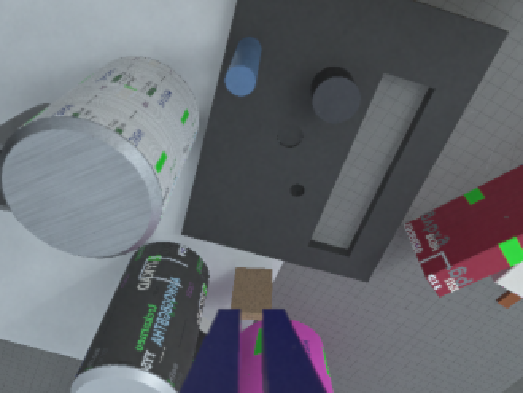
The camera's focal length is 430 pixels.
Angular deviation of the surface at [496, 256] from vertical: 88°
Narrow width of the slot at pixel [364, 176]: 3.3 centimeters
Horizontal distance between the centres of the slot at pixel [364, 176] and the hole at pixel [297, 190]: 4.6 centimeters
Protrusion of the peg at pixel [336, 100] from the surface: 2.2 centimeters
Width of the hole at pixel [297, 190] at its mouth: 1.0 centimeters
